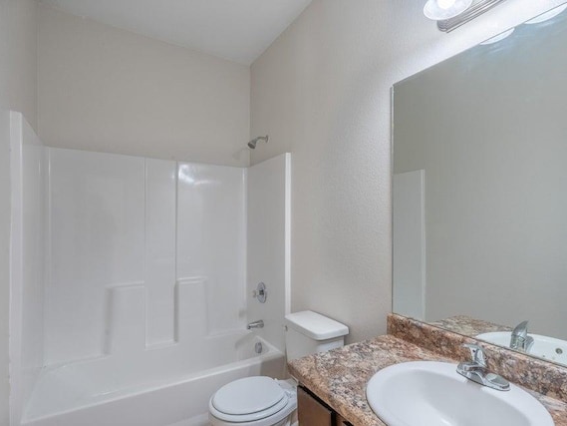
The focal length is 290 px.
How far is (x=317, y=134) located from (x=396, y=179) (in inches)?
26.6

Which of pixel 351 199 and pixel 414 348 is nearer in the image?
pixel 414 348

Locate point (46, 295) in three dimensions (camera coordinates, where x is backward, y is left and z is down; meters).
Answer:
(-2.01, 1.56, 0.54)

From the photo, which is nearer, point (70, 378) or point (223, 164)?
point (70, 378)

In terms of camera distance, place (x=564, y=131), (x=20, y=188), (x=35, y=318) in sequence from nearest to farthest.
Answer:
(x=564, y=131) → (x=20, y=188) → (x=35, y=318)

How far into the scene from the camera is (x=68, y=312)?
6.75ft

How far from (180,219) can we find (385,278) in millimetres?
1712

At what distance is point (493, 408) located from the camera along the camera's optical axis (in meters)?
0.76

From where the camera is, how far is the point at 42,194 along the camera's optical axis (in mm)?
1945

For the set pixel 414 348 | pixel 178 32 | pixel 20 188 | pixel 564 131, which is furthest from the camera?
pixel 178 32

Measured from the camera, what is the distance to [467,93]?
3.40 feet

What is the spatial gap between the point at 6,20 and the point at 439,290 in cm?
216

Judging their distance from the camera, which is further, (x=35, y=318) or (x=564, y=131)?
(x=35, y=318)

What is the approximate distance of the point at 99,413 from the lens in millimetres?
1480

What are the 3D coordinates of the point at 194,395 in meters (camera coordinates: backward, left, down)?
(-1.68, 0.50, 1.03)

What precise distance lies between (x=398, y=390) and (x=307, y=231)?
1.10m

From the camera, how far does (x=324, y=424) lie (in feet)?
2.68

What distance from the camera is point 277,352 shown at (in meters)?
2.00

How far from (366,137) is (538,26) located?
705 millimetres

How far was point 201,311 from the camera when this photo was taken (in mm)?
2432

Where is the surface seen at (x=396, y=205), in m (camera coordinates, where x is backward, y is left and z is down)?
(-1.26, -0.49, -0.04)

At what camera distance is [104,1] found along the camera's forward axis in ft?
6.43

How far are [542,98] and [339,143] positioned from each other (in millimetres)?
889
